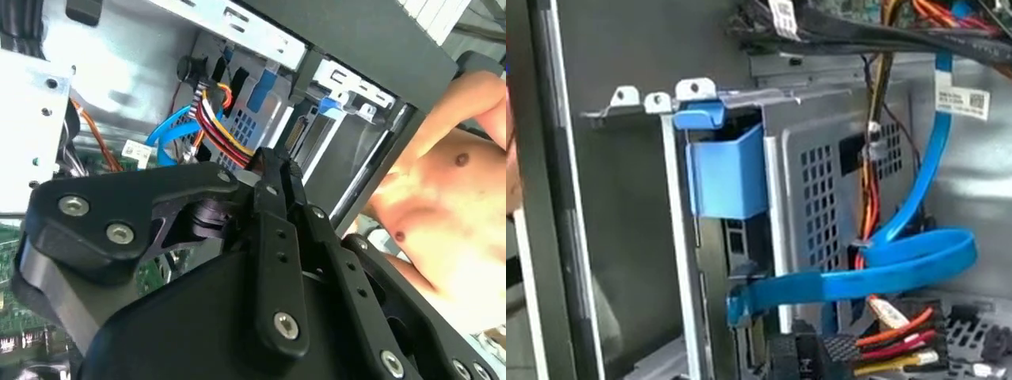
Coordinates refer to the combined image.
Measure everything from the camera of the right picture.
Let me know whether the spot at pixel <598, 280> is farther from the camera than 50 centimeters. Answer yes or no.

no

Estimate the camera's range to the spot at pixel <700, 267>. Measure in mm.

roughly 219 millimeters

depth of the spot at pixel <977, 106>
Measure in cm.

roughly 24.1 centimeters

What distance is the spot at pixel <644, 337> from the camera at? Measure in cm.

roughly 27.1 centimeters

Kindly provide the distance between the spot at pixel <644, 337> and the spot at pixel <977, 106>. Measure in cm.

roughly 17.7 centimeters

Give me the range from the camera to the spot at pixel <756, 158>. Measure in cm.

roughly 20.0 centimeters

